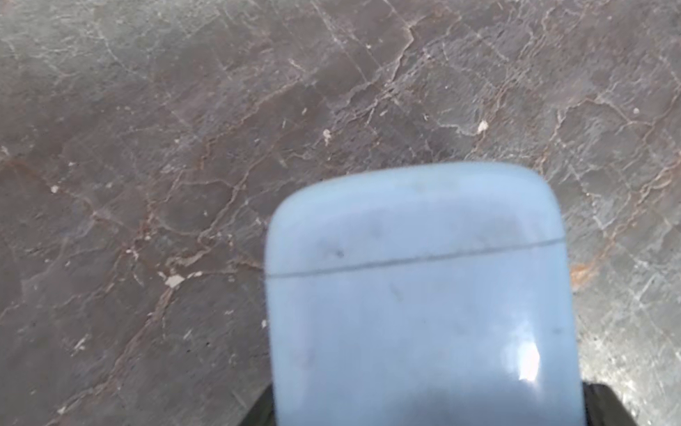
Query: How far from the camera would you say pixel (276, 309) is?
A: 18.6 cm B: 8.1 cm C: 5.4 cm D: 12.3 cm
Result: B: 8.1 cm
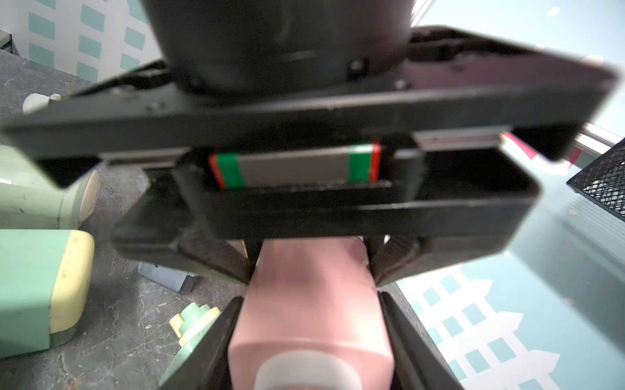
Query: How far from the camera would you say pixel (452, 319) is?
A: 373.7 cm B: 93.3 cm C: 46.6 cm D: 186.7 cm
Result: C: 46.6 cm
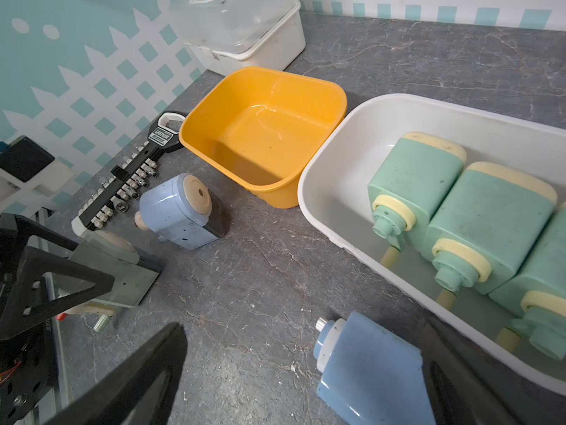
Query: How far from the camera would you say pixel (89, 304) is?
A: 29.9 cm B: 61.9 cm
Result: A: 29.9 cm
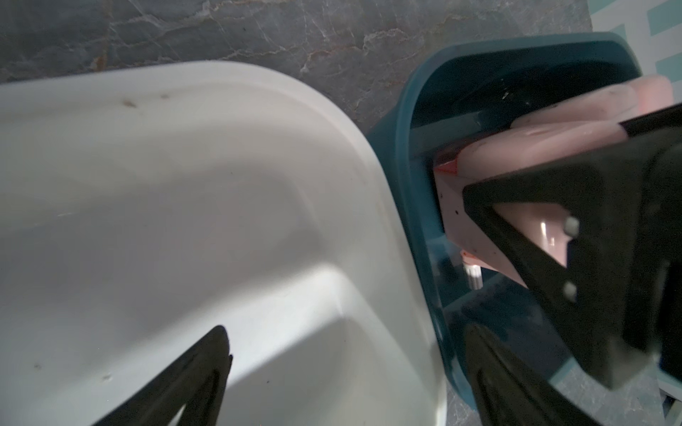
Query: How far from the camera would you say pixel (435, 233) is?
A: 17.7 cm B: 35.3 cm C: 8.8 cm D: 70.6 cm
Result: A: 17.7 cm
